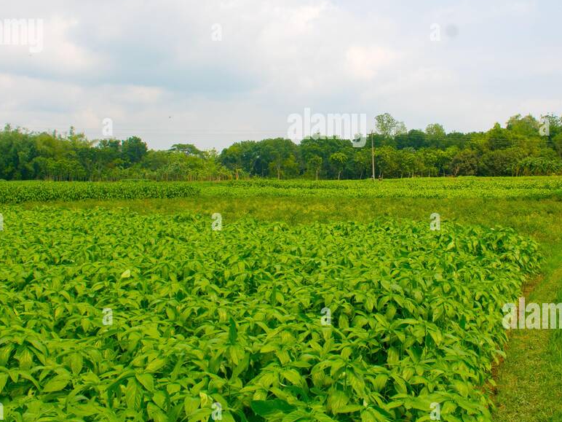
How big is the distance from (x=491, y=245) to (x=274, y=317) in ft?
25.1

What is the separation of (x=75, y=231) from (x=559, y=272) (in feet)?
37.9

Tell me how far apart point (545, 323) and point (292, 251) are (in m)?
4.24

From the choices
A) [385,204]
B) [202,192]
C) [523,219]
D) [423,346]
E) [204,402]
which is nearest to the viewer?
[204,402]

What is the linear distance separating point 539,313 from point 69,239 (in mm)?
9133

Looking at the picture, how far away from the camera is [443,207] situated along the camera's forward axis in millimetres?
25266

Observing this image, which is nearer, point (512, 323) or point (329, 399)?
point (329, 399)

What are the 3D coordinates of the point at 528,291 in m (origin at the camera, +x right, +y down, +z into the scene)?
(4.80, 1.56, 9.64)

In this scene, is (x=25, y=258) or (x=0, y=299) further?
(x=25, y=258)

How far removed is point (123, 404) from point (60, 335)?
2098 mm

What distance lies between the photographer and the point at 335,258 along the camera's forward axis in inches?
326

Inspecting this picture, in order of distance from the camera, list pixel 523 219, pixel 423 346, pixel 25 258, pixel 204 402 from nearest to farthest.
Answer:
pixel 204 402 → pixel 423 346 → pixel 25 258 → pixel 523 219

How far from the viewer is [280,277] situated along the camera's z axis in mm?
7229

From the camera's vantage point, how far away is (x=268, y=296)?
20.4 ft

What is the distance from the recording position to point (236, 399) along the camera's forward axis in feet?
12.2

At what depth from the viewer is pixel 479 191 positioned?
125 feet

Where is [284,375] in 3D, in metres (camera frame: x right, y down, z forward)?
(0.03, 1.14, 3.71)

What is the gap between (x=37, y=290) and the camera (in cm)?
654

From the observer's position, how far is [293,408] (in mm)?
3458

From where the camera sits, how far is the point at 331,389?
3.58 m

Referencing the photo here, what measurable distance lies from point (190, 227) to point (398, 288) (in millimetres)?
8753

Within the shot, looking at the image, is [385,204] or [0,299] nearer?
[0,299]

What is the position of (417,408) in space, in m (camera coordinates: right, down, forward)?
(0.90, 1.29, 3.41)
